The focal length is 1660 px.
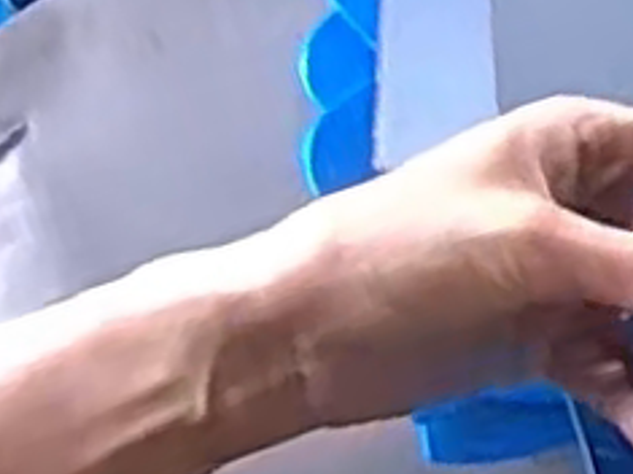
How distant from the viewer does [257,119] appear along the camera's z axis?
18.15 inches

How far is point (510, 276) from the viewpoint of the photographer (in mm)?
330

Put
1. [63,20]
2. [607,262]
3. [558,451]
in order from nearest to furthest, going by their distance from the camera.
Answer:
[607,262]
[558,451]
[63,20]

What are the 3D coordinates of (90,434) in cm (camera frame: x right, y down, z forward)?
(-4.7, 4.2, 36.3)

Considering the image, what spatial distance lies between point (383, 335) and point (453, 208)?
0.03 meters

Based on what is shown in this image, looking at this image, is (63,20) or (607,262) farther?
(63,20)

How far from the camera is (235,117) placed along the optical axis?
46.3 cm

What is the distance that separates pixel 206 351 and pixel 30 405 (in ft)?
0.14

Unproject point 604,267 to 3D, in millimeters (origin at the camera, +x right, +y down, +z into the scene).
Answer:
(57, 6, 326)

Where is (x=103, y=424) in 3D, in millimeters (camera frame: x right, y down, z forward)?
(-45, 40, 362)

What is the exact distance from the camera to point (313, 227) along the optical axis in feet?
1.14

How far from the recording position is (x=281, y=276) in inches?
13.50

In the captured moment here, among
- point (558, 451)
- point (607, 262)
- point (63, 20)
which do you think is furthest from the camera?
point (63, 20)

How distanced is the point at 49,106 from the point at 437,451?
15.1 centimetres

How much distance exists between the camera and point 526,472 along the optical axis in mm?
403

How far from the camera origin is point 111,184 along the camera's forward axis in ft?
1.52

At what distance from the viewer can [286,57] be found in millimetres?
464

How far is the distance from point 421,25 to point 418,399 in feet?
0.41

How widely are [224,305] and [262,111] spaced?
4.92 inches

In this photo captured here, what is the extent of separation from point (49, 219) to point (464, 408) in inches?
5.19

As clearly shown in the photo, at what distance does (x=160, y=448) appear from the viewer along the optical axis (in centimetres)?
36.4

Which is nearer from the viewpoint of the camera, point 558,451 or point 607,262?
point 607,262
